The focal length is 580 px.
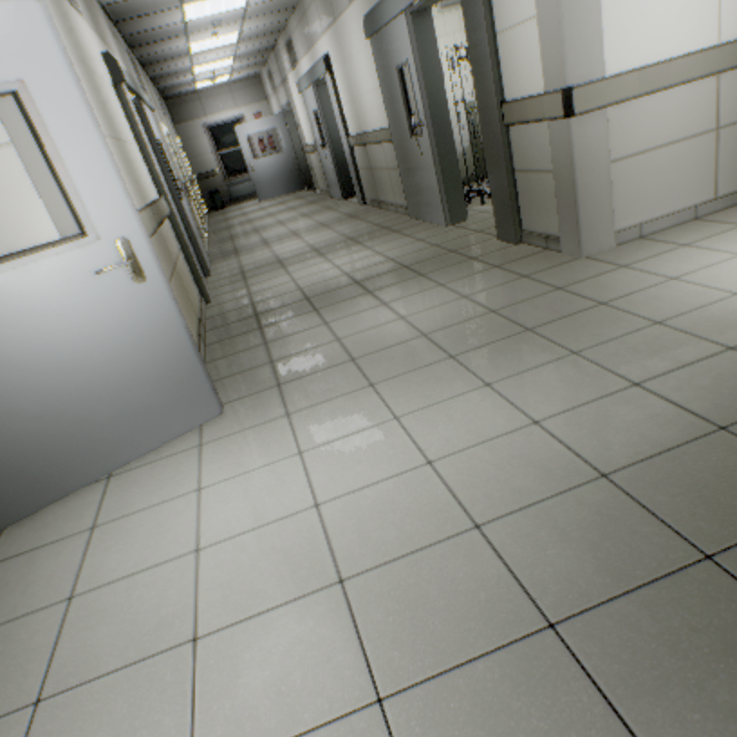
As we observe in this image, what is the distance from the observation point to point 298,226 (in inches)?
422

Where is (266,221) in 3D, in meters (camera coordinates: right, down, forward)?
(-2.13, -3.04, 12.97)

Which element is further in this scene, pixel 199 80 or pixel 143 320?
pixel 199 80

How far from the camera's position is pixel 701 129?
14.6 ft

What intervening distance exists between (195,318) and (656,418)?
13.5 feet

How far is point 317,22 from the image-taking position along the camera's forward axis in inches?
403

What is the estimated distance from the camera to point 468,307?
412cm

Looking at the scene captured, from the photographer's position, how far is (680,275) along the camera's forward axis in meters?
3.61

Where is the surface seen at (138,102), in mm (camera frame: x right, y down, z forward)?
(-2713, -3103, 7515)

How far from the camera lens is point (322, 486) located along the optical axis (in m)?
2.45

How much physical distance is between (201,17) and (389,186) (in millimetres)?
4086

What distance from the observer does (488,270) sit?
489 cm

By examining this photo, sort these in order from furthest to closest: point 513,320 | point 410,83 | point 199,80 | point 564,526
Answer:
point 199,80 > point 410,83 > point 513,320 > point 564,526

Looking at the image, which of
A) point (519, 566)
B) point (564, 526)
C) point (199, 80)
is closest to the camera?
point (519, 566)

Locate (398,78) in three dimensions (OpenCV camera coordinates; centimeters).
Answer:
(37, -324, 705)

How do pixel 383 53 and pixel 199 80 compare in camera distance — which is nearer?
pixel 383 53

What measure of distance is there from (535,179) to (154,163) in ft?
12.1

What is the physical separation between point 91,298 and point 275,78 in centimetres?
1544

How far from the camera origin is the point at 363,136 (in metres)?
9.49

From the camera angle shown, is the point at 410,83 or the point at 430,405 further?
the point at 410,83

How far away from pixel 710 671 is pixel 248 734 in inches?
45.6

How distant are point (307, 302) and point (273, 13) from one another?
8061 mm

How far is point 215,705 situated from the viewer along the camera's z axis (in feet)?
5.03
